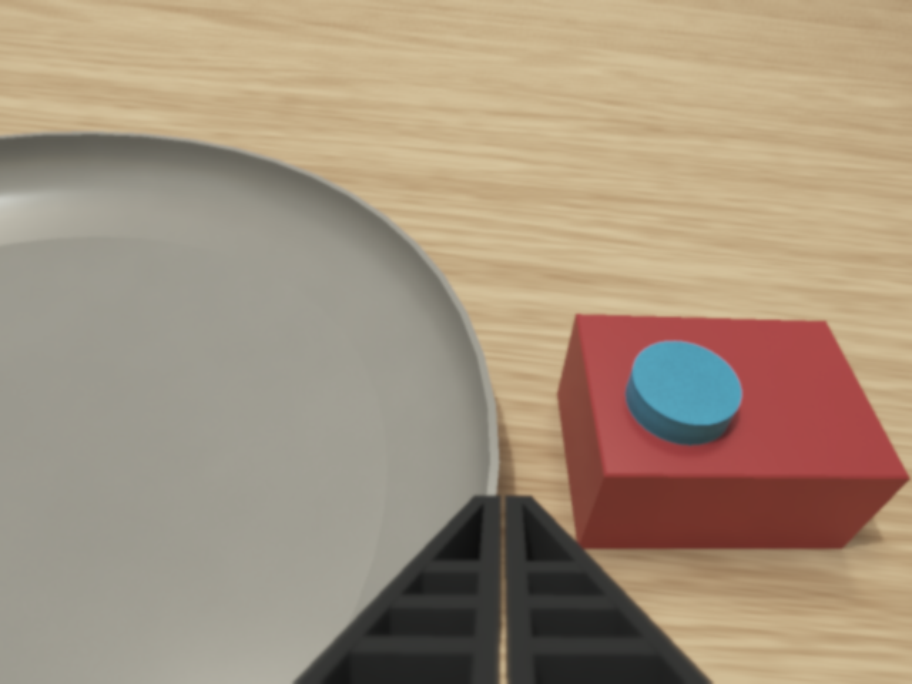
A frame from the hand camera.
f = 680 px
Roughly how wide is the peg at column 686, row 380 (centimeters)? 2.3
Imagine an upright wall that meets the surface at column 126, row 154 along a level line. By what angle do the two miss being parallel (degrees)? 15
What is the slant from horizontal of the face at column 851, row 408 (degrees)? 0
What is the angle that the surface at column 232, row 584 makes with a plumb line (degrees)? 90
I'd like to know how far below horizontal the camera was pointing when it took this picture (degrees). 47
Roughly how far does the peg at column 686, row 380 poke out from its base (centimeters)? 0.7
